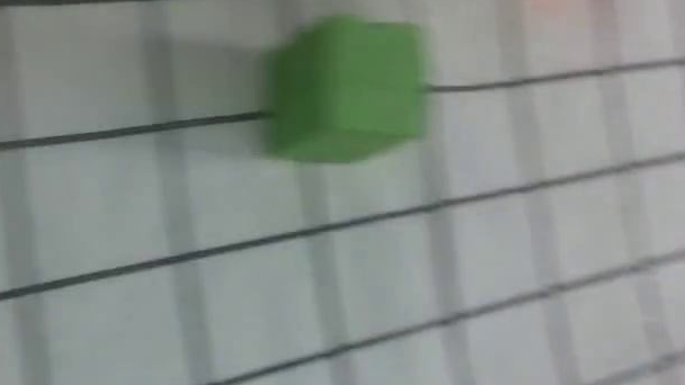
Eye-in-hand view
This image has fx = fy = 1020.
camera depth of pixel (387, 113): 310 millimeters
depth of pixel (543, 154): 402 millimeters
pixel (87, 349) z distance from camera: 274 millimeters
distance from pixel (387, 113) to pixel (394, 212): 51 millimeters
range to pixel (394, 212): 351 millimeters
distance from camera to pixel (443, 188): 367 millimeters
nearest to cam (pixel (231, 256)|pixel (669, 252)): pixel (231, 256)
